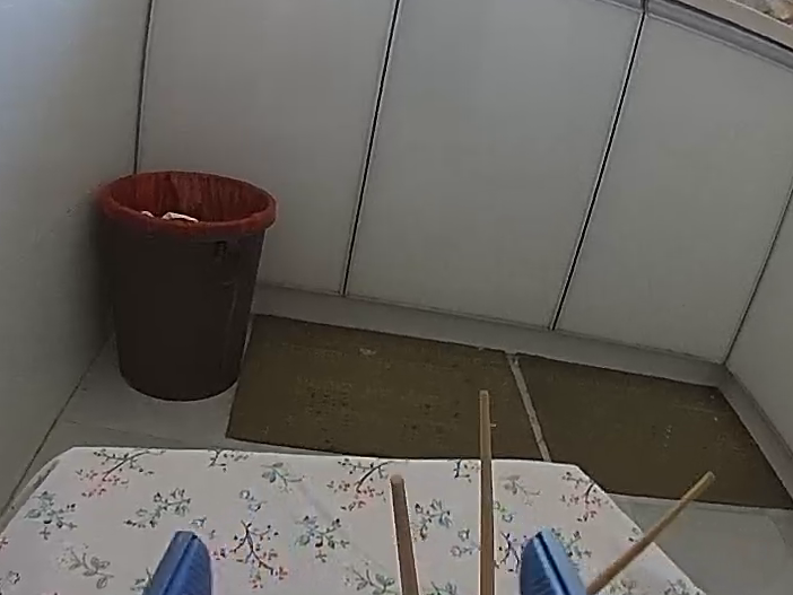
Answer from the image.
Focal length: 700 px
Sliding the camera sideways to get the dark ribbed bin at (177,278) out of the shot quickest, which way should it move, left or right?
Right.
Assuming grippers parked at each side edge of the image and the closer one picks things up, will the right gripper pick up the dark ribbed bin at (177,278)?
No.
